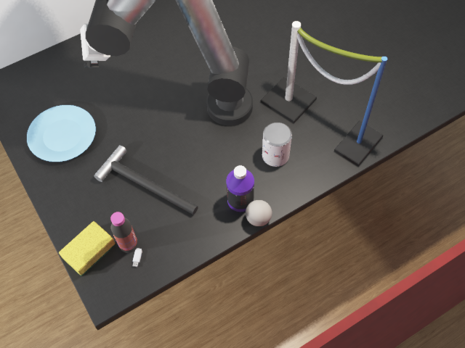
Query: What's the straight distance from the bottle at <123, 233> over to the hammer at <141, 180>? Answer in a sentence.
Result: A straight line from the bottle at <123, 233> to the hammer at <141, 180> would be 21 cm long.
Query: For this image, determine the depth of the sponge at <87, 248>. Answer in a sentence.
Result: The z-distance from the camera to the sponge at <87, 248> is 144 cm.
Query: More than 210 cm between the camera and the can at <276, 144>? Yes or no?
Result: no
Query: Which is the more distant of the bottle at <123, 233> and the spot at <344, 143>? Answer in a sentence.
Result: Of the bottle at <123, 233> and the spot at <344, 143>, the one farther from the camera is the spot at <344, 143>.
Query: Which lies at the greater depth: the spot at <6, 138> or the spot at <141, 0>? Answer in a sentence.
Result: When the spot at <6, 138> and the spot at <141, 0> are compared by camera distance, the farther is the spot at <6, 138>.
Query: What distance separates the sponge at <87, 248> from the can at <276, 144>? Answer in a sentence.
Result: distance from the sponge at <87, 248> to the can at <276, 144> is roughly 53 cm
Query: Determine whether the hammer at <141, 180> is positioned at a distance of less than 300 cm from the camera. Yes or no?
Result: yes
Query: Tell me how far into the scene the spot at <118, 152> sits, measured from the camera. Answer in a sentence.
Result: The spot at <118, 152> sits 159 cm from the camera.
